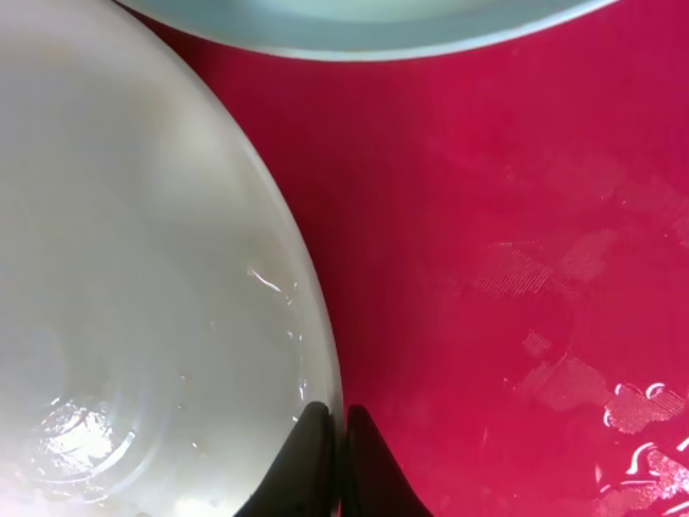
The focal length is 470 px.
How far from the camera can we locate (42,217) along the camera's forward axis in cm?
11.3

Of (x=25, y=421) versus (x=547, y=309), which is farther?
(x=25, y=421)

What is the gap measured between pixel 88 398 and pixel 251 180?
7.5cm

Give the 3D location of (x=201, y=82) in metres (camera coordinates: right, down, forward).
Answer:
(-0.031, -0.039, 0.101)

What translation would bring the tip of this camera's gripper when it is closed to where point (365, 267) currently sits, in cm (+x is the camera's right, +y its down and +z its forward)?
(0.7, -3.2, 0.9)

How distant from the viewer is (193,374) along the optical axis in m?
0.11

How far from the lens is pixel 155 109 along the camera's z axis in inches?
4.00

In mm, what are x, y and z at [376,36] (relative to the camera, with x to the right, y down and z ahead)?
(6, -41, 86)

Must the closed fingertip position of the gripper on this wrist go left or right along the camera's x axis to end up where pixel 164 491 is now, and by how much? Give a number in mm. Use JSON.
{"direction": "left", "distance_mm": 45}

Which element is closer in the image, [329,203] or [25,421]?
[329,203]

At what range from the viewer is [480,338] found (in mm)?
101

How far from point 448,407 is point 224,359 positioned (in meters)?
0.05

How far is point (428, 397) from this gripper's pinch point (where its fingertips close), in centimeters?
2.4

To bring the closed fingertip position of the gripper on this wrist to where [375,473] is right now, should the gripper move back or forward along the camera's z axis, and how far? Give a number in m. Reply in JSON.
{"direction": "back", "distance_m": 0.030}

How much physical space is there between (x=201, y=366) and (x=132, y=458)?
3.6cm

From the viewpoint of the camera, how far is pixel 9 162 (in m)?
0.11

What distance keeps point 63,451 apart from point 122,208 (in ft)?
0.24

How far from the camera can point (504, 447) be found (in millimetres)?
105

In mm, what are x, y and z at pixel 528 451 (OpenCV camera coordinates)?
(41, 43, 104)

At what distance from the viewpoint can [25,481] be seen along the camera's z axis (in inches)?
5.19

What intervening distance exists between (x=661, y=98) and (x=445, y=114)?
3.9 cm

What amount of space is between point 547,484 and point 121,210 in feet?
0.38

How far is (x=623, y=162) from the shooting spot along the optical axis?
8.9cm

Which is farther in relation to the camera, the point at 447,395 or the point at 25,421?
the point at 25,421

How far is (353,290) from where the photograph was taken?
10.5 centimetres
